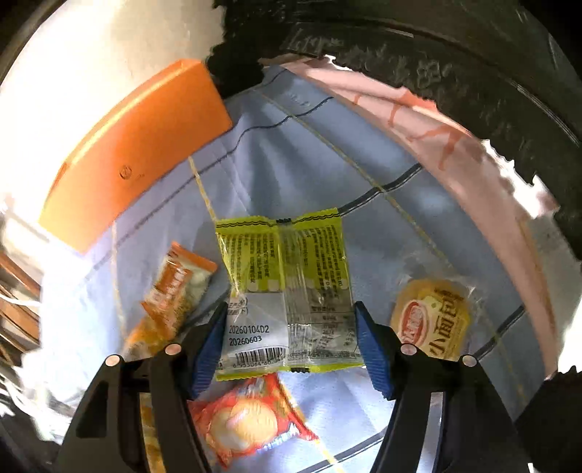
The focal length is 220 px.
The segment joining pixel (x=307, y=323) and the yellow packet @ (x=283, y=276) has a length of 1 inch.
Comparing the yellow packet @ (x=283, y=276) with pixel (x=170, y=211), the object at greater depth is pixel (x=170, y=211).
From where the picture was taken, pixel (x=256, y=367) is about 4 inches away.
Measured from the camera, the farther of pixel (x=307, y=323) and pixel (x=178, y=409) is pixel (x=307, y=323).
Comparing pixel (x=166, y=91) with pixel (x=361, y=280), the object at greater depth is pixel (x=166, y=91).
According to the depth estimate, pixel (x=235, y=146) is 11 inches from the camera.
